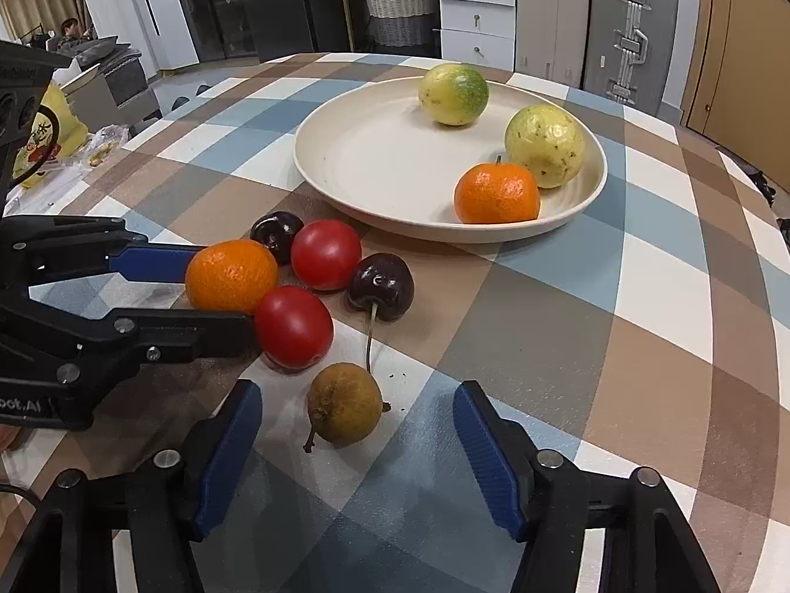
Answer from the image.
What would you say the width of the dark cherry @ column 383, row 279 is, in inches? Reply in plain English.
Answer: The estimated width of the dark cherry @ column 383, row 279 is 1.0 in.
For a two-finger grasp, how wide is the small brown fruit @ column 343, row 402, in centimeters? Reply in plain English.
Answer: To grasp the small brown fruit @ column 343, row 402, the gripper must open about 2.4 cm.
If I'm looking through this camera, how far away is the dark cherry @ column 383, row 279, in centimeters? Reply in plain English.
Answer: The dark cherry @ column 383, row 279 lies at roughly 14.0 cm from the camera.
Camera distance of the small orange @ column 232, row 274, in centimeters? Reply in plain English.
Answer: The depth of the small orange @ column 232, row 274 is 13.6 cm.
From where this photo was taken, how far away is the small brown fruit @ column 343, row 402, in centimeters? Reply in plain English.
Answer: The small brown fruit @ column 343, row 402 is at a depth of 11.0 cm.
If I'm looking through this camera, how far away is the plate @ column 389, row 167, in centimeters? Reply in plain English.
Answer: Relative to the camera, the plate @ column 389, row 167 sits at a depth of 22.0 cm.
